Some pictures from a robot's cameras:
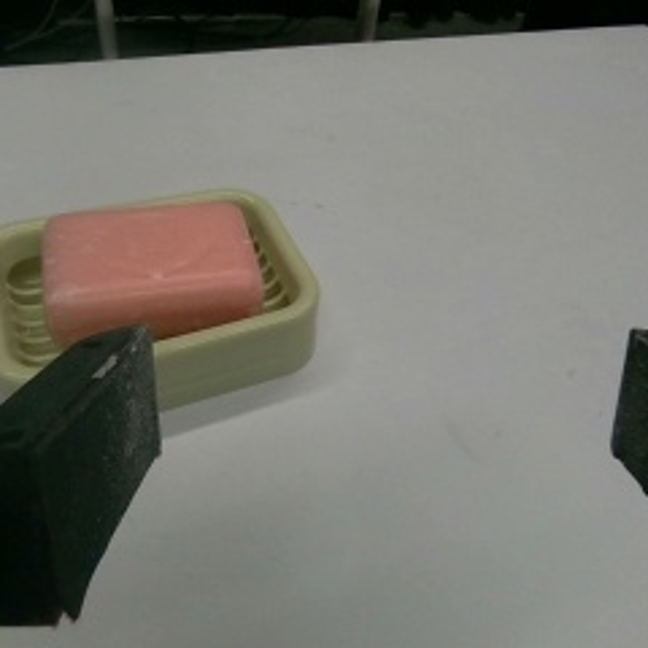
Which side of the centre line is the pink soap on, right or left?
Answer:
left
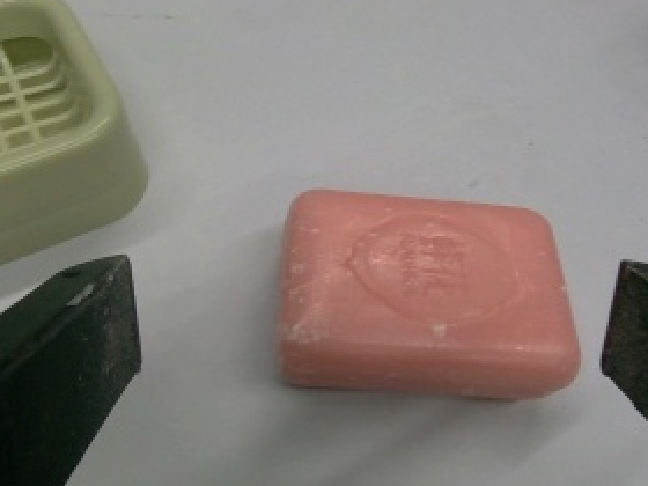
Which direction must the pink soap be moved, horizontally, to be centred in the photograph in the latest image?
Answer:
left
